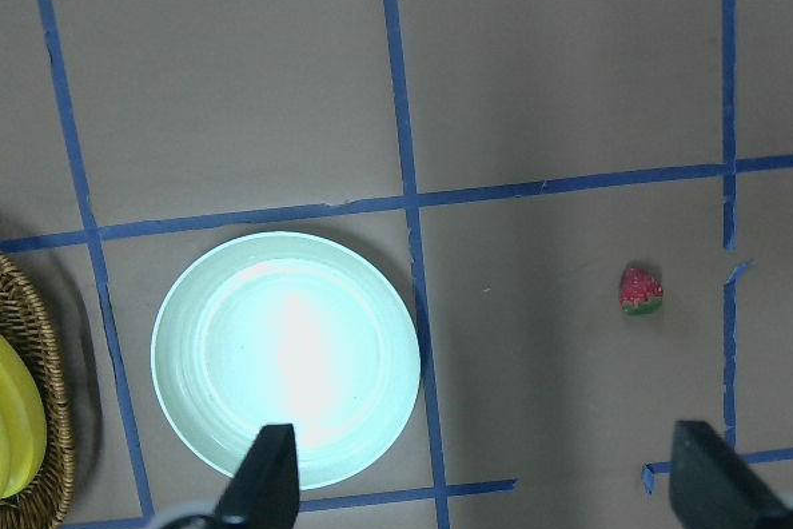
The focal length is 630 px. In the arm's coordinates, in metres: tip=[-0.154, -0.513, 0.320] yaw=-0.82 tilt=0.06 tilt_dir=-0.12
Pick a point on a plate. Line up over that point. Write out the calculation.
Plate: pixel (281, 329)
Spot straight below the gripper: (444, 268)
Error right in the image: about -0.124 m
Error up in the image: about -0.043 m
Image right, in the arm's axes = (cos(yaw), sin(yaw)) = (cos(-0.82), sin(-0.82)) = (0.682, -0.731)
Image up, in the arm's axes = (-sin(yaw), cos(yaw)) = (0.731, 0.682)
Move = error right * image right + error up * image up = -0.124 * (0.682, -0.731) + (-0.043) * (0.731, 0.682) = (-0.116, 0.061) m
Target = tip + move = (-0.154, -0.513) + (-0.116, 0.061) = (-0.270, -0.452) m
Distance to move = sqrt((-0.116)^2 + 0.061^2) = 0.131 m
Lined up already (within 0.02 m)? 0.131 >= 0.02, so no
